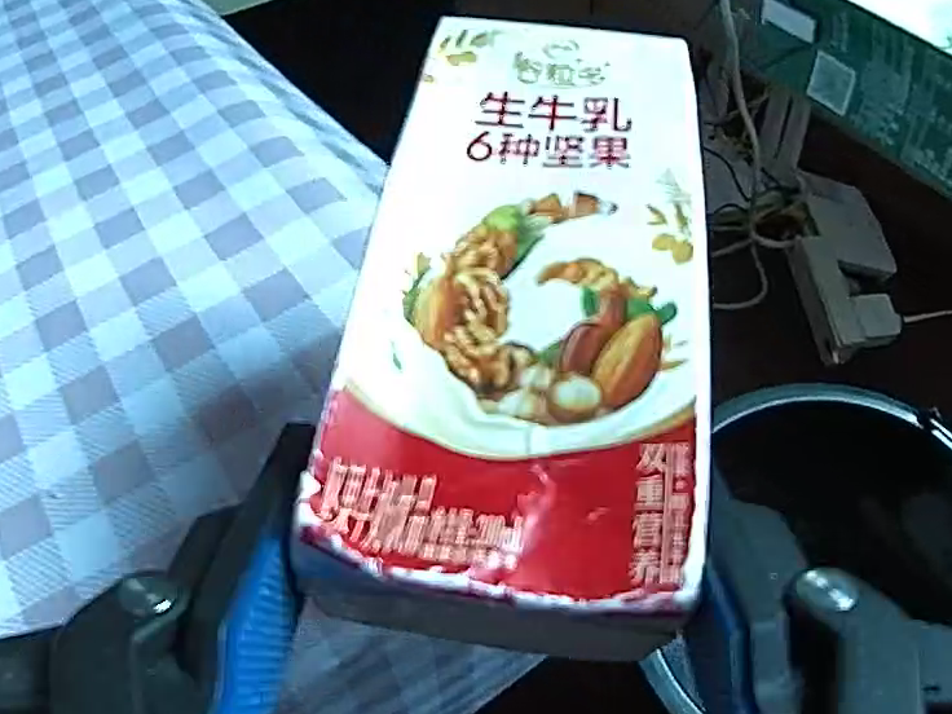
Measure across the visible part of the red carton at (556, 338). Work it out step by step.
Physical span ~ 5.0 cm
Endpoints: (349, 318), (708, 354)
Span in the image = sqrt((708 - 349)**2 + (354 - 318)**2) = 361 px
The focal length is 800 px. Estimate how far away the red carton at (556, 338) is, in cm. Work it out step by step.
Depth = focal length * physical span / span in the image = 800 * 5.0 / 361 = 11.1 cm
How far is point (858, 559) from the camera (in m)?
0.48
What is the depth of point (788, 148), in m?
0.87
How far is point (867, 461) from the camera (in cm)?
44.2
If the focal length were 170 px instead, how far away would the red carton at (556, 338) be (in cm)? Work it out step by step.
Depth = focal length * physical span / span in the image = 170 * 5.0 / 361 = 2.4 cm
